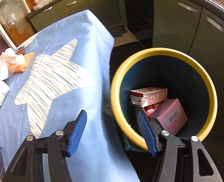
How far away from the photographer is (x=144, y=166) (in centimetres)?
59.3

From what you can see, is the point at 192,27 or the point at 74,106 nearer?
the point at 74,106

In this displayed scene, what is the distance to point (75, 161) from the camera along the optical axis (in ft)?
0.346

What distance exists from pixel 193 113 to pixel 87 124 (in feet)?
0.828

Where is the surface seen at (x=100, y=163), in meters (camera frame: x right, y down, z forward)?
(-0.015, 0.095, 0.115)

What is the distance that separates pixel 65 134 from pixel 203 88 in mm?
270

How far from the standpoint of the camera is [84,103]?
146mm

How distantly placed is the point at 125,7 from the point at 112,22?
1.382 feet

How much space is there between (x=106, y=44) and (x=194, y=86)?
290 millimetres

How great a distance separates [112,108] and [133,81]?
5.17 inches

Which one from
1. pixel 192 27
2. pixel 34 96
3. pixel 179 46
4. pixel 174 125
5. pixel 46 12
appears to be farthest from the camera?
pixel 46 12

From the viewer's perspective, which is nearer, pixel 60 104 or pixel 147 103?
pixel 60 104

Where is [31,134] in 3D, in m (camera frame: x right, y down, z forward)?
(-0.135, 0.076, 0.129)

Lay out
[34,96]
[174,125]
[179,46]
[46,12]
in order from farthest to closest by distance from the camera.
[46,12] > [179,46] > [174,125] > [34,96]

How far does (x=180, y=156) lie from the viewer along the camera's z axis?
0.061 metres

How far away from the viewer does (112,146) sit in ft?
0.579

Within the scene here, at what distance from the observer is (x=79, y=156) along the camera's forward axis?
108 mm

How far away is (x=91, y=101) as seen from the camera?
15.5cm

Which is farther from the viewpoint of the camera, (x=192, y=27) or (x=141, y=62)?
(x=192, y=27)

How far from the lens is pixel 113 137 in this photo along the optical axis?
0.628 feet

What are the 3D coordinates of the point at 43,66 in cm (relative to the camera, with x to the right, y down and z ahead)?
(-15.9, -5.6, 20.6)

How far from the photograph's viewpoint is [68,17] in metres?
0.292

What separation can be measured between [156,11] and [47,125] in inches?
33.19
